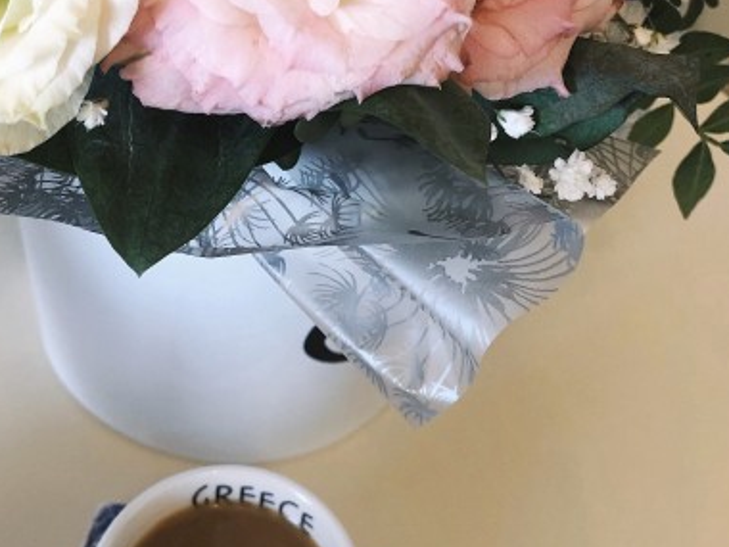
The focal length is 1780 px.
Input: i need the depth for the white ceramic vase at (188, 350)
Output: Roughly 46.0 centimeters
